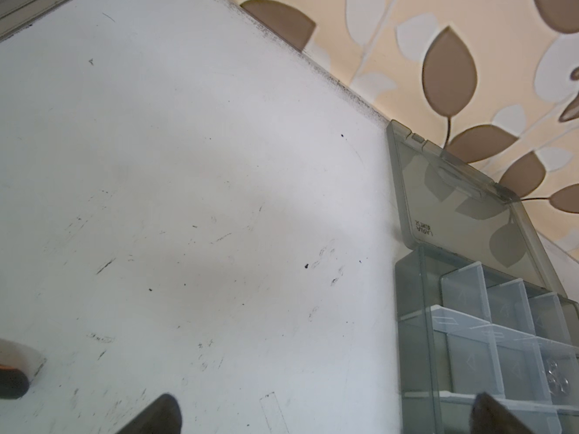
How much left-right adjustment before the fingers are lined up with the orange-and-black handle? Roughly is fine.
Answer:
Left by 6 inches.
